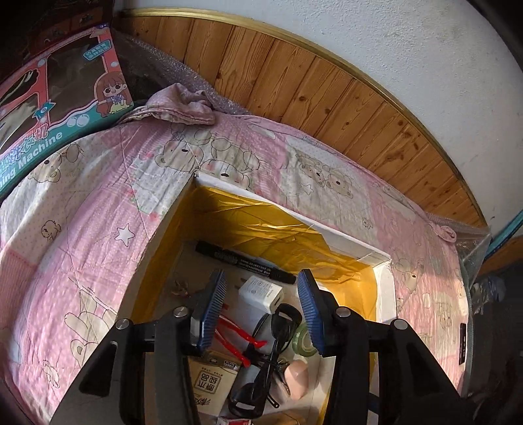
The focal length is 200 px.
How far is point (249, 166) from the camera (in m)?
0.36
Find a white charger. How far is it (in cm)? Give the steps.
Position in the image: (262, 294)
Endpoints: (242, 285), (280, 302)
Size in pixels = sqrt((280 - 242)^2 + (302 - 285)^2) = 42 px
Actual size ≈ 5.1 cm
Distance = focal length * actual size / size in pixels = 200 * 5.1 / 42 = 24.3 cm
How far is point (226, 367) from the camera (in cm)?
16.2
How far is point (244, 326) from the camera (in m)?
0.21
